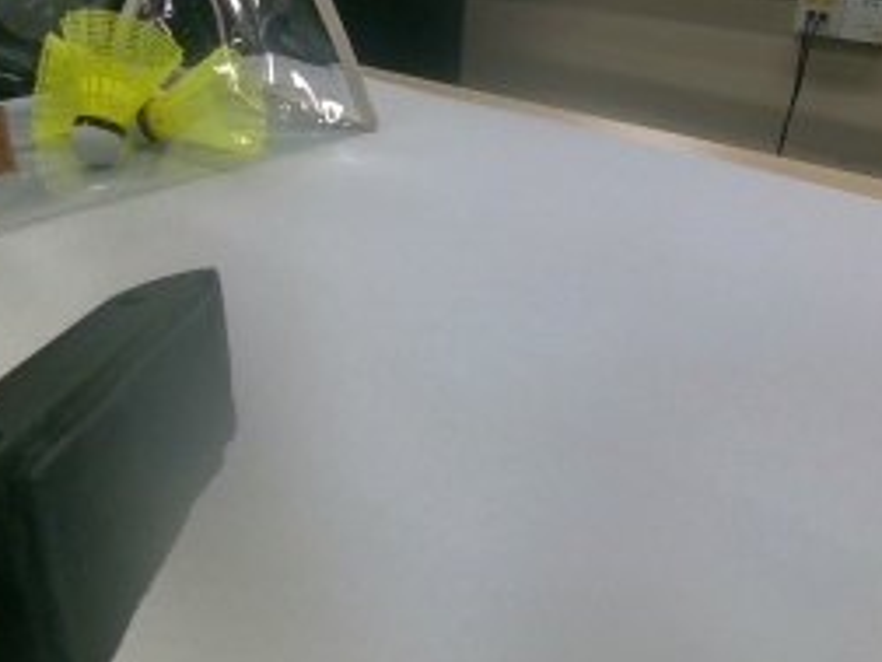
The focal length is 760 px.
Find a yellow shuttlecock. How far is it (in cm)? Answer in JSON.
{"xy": [106, 64], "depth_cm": 41.7}
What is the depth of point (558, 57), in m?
1.778
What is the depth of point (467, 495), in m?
0.210
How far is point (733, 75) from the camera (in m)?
1.566
